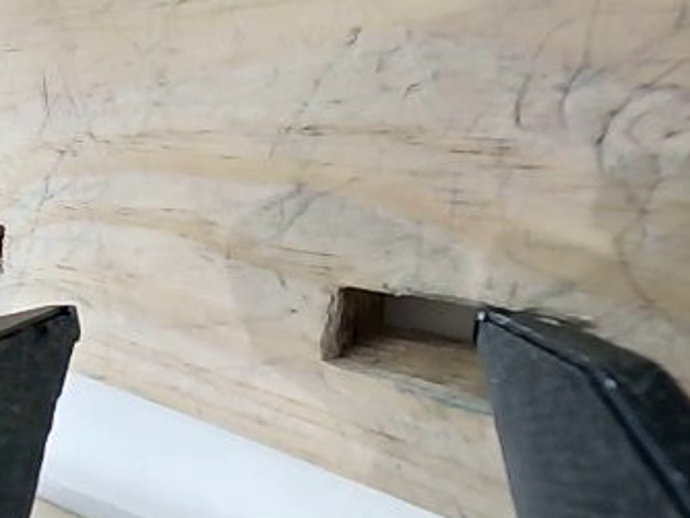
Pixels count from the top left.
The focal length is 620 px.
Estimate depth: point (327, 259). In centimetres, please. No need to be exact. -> 11 cm
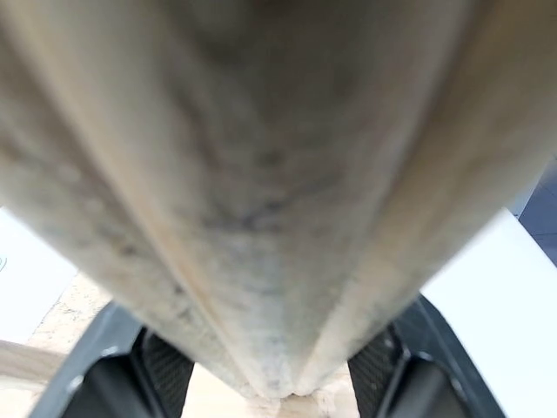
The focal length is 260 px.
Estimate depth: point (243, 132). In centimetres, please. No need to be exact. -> 3 cm
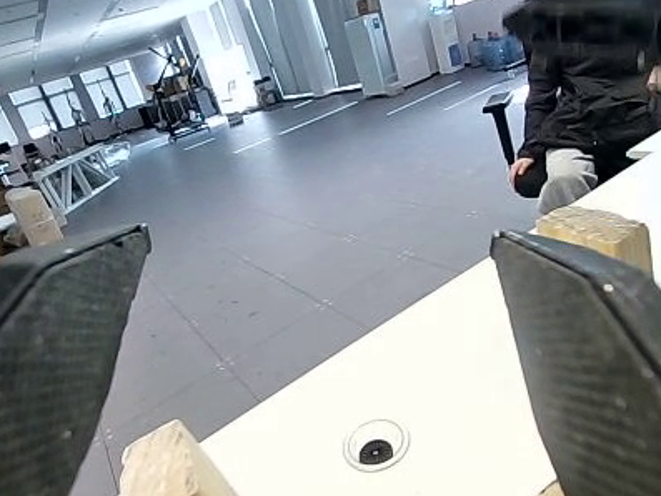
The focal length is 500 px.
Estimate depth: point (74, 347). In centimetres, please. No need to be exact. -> 7 cm
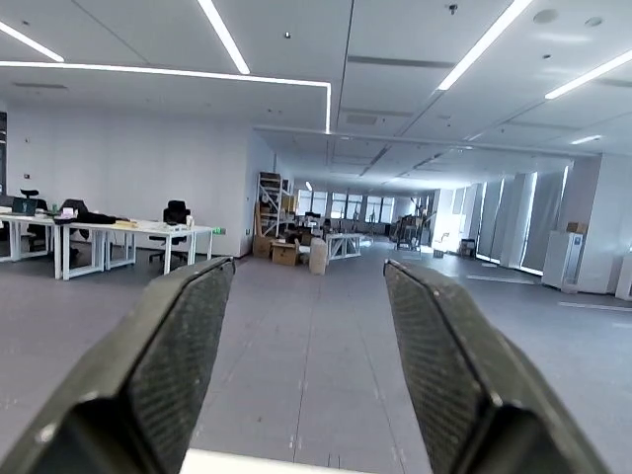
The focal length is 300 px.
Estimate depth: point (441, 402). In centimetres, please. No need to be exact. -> 6 cm
